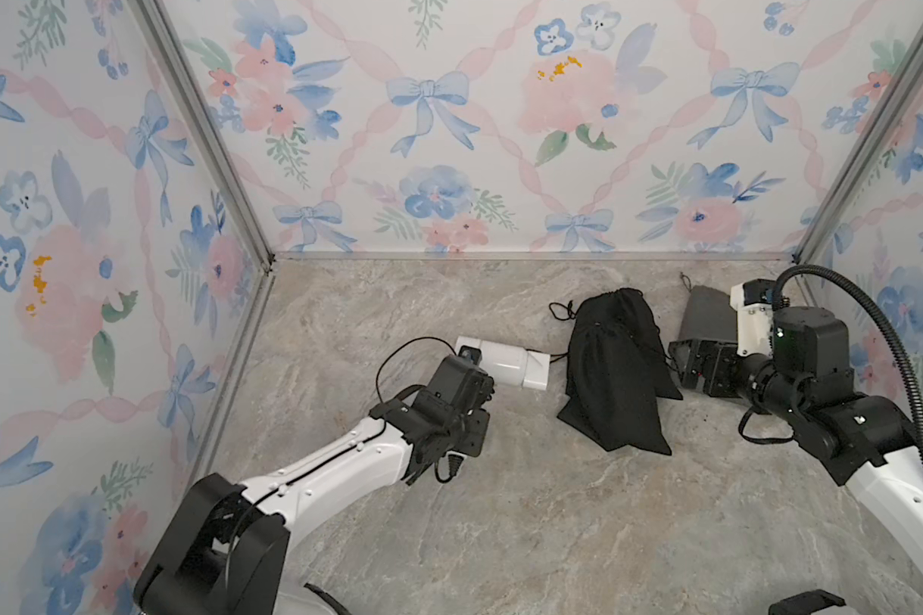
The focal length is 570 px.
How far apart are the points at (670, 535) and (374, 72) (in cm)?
88.4
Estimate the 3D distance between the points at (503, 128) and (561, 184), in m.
0.167
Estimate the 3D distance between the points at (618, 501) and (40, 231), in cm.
85.1
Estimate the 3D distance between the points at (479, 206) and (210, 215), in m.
0.516
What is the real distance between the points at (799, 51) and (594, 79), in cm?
33.1
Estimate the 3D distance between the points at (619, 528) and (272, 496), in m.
0.573
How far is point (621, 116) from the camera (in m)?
1.016
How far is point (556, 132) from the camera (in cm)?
104.0
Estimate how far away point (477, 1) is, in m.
0.874
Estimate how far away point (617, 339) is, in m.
0.929
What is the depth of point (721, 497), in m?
0.903
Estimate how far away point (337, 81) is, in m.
0.959
